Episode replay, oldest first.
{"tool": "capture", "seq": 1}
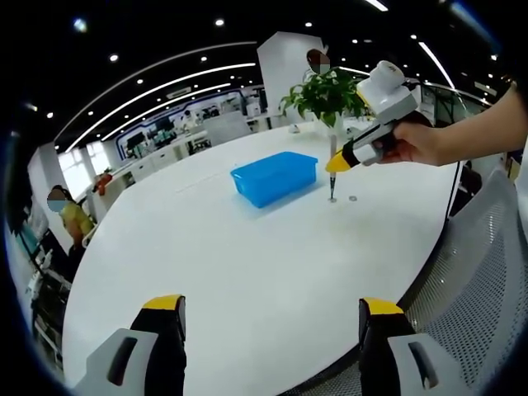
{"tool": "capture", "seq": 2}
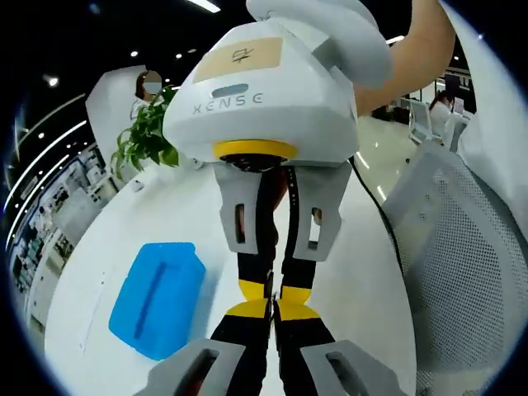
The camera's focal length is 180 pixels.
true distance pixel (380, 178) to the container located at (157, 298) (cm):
222
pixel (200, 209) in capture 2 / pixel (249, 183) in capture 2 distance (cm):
32
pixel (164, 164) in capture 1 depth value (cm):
218
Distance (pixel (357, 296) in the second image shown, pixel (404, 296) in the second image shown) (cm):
7
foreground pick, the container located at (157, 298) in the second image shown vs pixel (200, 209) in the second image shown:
container located at (157, 298) in the second image shown
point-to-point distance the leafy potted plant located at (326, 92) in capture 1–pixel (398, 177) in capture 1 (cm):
44
